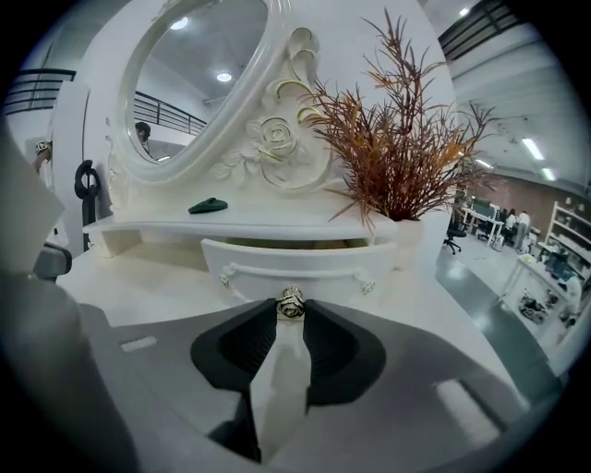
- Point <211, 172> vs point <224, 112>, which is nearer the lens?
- point <224, 112>
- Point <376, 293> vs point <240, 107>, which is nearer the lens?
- point <376, 293>
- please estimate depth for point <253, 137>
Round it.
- 19 centimeters
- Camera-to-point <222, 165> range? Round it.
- 22 centimeters
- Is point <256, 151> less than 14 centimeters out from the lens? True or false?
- false
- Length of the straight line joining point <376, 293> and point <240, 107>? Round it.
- 31 centimeters
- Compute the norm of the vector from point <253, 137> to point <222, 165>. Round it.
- 8 centimeters
